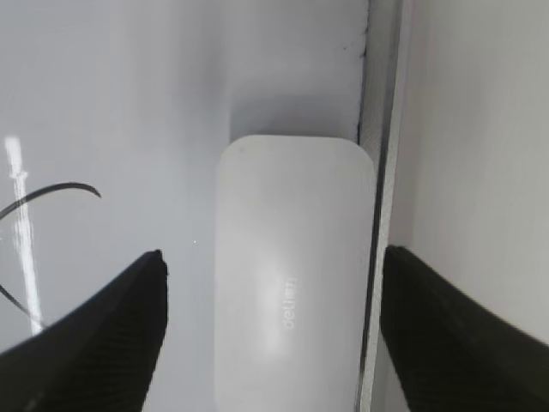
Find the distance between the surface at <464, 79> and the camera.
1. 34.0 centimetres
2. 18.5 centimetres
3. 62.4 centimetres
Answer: 2
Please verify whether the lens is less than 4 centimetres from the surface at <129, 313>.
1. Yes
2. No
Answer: 2
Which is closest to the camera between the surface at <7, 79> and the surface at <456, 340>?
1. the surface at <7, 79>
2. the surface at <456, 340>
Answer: 2
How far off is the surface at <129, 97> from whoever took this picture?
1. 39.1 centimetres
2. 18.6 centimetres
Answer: 2
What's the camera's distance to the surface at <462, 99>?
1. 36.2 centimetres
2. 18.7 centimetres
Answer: 2
